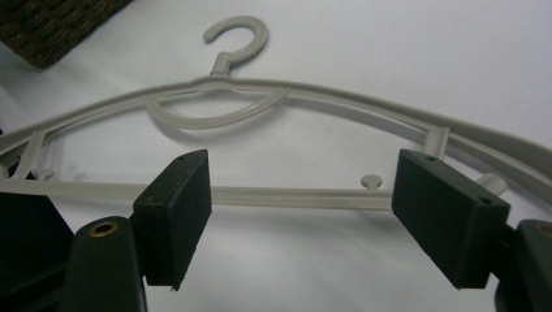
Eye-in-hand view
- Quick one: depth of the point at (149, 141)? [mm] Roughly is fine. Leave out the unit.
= 226
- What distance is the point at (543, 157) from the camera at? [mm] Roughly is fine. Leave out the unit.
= 149
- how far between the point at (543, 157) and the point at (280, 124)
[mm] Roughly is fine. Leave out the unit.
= 152
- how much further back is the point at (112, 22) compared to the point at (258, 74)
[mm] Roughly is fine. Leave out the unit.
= 82
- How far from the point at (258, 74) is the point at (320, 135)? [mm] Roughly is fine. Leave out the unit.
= 80
